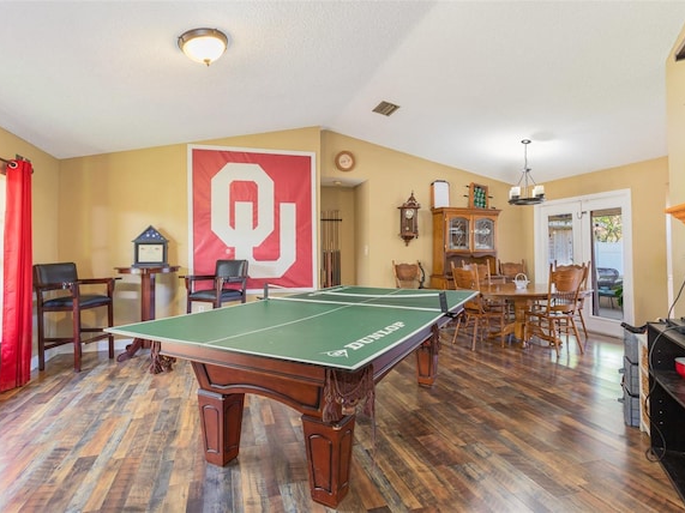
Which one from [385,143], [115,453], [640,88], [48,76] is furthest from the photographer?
[385,143]

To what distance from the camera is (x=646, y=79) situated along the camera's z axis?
3.08 meters

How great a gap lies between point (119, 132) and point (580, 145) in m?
5.26

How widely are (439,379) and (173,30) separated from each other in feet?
10.9

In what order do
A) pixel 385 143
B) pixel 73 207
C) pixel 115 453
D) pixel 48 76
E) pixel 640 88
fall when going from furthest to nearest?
1. pixel 385 143
2. pixel 73 207
3. pixel 640 88
4. pixel 48 76
5. pixel 115 453

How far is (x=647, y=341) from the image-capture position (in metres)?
2.08

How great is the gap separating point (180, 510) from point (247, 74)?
305 cm

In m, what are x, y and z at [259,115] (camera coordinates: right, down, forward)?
(-0.93, -1.58, 4.03)

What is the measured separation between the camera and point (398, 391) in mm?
2946

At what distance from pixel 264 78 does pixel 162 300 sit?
2.83m

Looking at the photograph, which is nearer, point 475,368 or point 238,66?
point 238,66

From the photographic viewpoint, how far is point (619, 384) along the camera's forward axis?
302cm

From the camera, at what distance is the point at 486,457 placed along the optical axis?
77.8 inches

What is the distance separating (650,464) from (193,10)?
3604mm

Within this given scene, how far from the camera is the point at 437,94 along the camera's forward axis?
376 centimetres

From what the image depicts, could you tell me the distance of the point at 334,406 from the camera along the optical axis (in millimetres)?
1363

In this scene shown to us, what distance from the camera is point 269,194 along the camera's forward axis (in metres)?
4.66

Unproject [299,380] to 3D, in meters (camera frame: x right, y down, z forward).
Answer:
(-0.17, 0.48, 1.40)

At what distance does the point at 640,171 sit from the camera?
4.49 meters

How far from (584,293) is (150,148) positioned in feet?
17.6

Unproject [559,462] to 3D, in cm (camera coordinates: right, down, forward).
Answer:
(116, 110, 192)

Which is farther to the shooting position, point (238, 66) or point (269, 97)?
point (269, 97)

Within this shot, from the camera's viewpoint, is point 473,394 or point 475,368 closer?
point 473,394
